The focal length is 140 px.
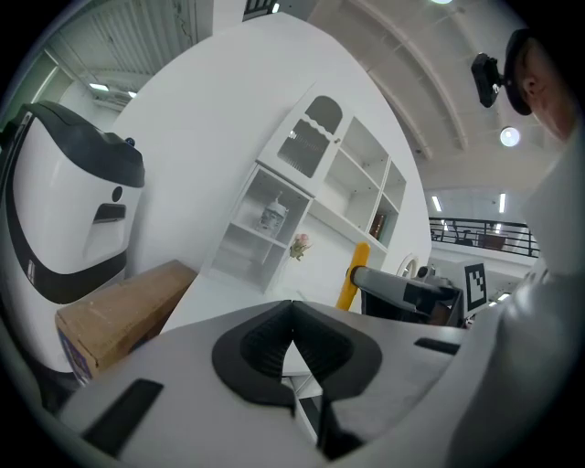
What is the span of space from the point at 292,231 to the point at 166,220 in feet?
2.226

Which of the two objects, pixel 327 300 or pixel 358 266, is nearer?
pixel 358 266

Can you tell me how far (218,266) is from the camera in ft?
2.083

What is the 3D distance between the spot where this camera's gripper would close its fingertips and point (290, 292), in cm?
74.5

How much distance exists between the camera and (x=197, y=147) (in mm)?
600

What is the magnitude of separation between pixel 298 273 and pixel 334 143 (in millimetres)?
797

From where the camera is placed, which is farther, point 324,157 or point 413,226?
point 413,226

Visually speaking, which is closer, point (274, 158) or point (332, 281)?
point (274, 158)

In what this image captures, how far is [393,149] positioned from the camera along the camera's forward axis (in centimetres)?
117.7

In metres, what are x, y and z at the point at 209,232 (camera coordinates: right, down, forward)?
(-0.440, -0.008, 0.678)

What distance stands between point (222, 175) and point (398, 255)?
1.826 metres

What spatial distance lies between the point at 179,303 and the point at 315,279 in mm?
831

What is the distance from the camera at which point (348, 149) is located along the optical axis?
95.0cm

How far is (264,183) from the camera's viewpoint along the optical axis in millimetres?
652

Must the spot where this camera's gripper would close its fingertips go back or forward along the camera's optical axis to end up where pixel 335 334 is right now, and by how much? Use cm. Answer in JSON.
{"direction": "back", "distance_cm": 5.2}

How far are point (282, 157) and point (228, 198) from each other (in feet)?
1.186

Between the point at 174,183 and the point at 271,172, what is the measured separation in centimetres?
55.0

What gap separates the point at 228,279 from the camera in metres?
0.569

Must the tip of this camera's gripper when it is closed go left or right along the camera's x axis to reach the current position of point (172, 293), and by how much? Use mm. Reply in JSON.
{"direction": "left", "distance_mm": 446}

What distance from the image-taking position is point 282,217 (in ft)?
1.992

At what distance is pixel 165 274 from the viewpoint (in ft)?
1.483

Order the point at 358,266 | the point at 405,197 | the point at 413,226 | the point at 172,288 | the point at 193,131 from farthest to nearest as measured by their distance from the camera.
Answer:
the point at 413,226, the point at 405,197, the point at 193,131, the point at 172,288, the point at 358,266

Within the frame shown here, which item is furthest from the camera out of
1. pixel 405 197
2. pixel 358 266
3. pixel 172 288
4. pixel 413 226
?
pixel 413 226

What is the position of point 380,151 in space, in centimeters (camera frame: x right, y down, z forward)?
(64.5, -60.4, 81.6)

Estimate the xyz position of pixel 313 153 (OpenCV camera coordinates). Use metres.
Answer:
(0.103, -0.380, 0.589)

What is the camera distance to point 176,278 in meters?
0.486

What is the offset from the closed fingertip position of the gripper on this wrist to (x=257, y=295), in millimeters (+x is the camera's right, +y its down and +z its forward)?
(-158, 215, 451)
